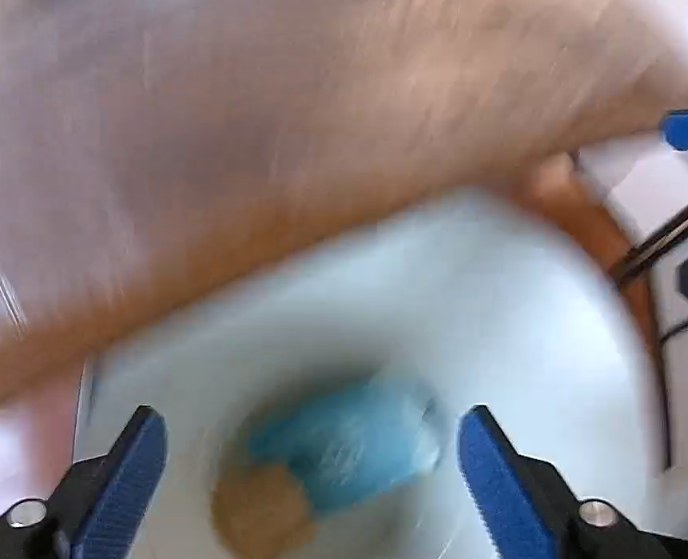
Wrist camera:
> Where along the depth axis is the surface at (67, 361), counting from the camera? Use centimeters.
9.6
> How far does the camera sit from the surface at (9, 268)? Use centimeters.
10.1
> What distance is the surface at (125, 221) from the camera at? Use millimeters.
114
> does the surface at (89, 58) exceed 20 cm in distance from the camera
no
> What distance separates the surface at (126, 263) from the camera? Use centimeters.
11.0
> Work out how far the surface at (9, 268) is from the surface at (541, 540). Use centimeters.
12.8
